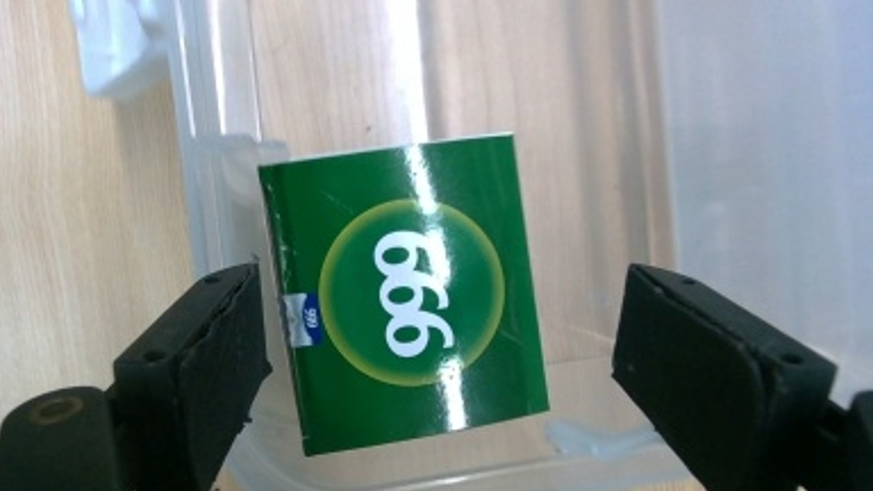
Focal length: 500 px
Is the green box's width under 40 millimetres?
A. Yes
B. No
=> B.
